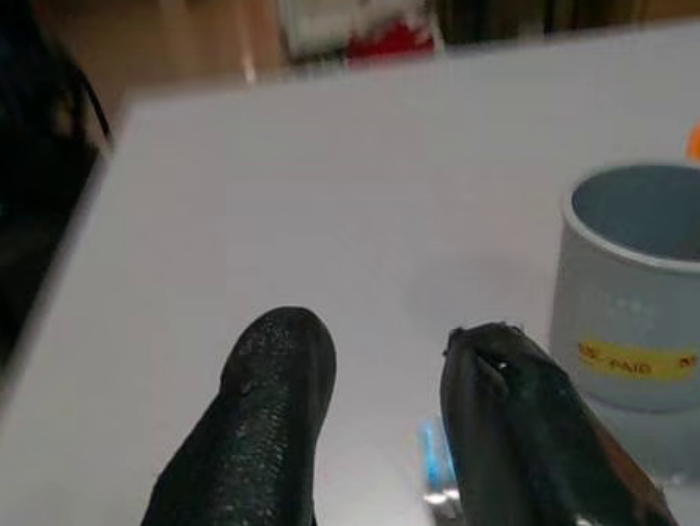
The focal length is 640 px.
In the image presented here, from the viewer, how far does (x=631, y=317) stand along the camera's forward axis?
0.235 meters

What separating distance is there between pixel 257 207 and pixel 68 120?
794 mm

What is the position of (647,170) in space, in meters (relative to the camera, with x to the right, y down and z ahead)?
(0.125, -0.038, 0.273)

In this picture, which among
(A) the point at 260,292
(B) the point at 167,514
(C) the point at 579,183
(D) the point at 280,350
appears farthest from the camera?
(A) the point at 260,292

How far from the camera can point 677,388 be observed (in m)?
0.252

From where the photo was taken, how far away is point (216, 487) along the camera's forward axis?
2.34 inches

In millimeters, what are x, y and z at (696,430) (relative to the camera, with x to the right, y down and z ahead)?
(141, 68, 259)

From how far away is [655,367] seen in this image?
0.245 metres

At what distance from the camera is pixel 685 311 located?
22.4 centimetres

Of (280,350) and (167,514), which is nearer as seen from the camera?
(167,514)

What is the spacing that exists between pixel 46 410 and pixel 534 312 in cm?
24.2

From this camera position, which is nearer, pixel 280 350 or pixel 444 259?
pixel 280 350

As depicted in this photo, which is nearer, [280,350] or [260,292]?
[280,350]

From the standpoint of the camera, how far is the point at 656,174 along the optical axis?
0.897 feet

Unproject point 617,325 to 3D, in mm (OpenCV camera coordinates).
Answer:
(100, 24, 241)

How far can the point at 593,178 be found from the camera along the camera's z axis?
0.885ft

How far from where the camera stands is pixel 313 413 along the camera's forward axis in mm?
75

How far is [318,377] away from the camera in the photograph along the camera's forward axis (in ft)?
0.273

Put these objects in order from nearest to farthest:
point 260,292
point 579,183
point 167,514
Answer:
point 167,514 → point 579,183 → point 260,292

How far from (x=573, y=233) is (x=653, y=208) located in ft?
0.186

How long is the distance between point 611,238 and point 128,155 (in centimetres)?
38.3

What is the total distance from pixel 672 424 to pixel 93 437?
25.0 cm

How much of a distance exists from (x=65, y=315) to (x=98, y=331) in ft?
0.093
